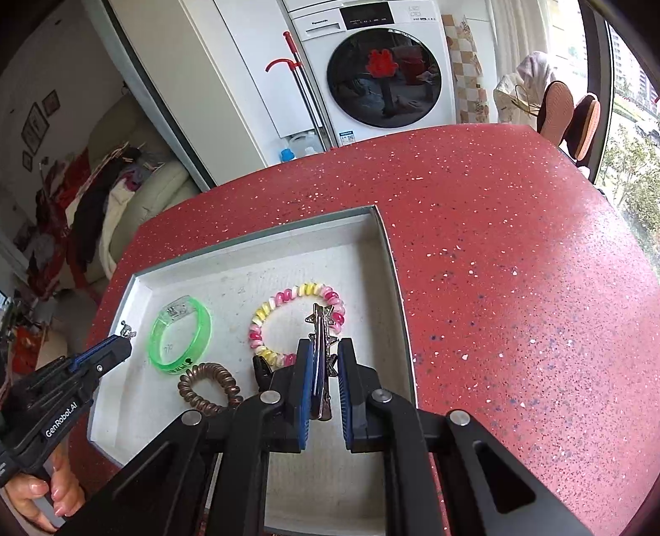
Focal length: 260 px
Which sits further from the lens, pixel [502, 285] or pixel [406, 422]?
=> pixel [502, 285]
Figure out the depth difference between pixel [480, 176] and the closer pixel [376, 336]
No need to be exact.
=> 71 mm
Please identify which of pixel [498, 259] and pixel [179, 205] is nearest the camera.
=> pixel [498, 259]
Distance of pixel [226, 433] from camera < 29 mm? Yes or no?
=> no
